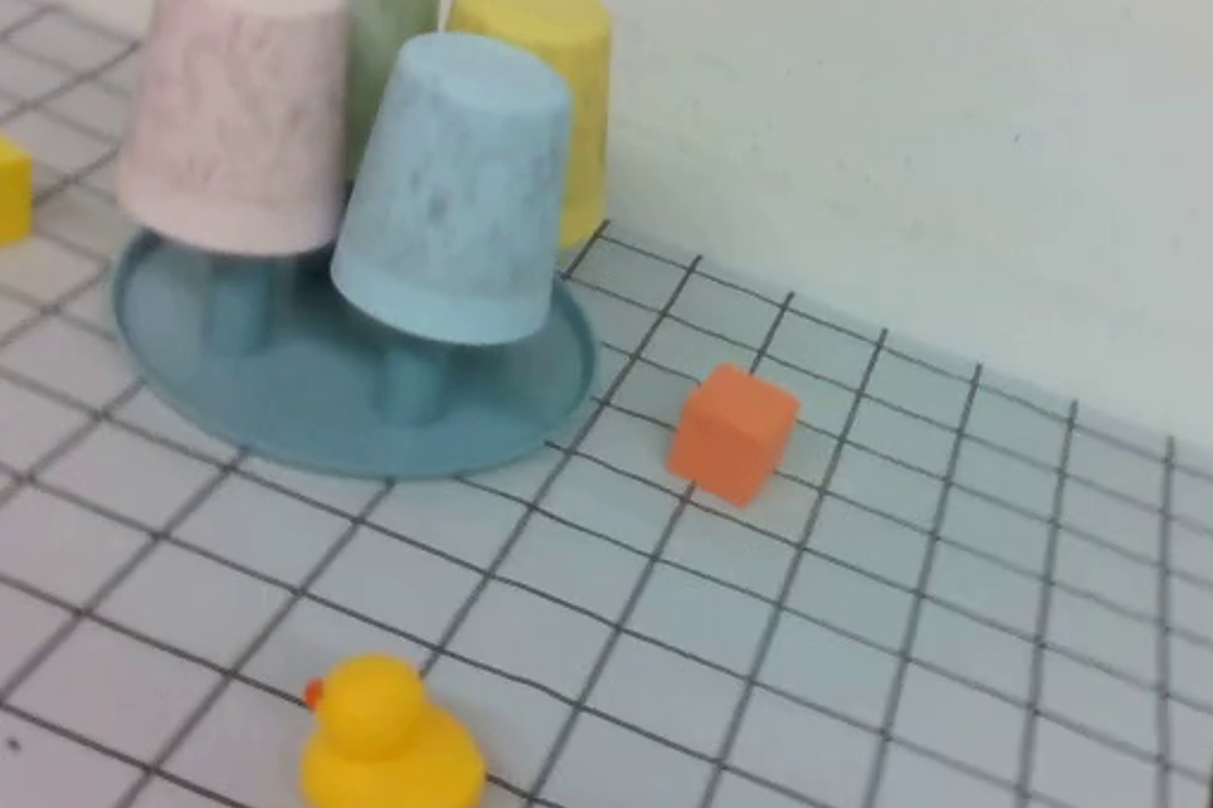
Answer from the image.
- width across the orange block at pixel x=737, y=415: 41 mm
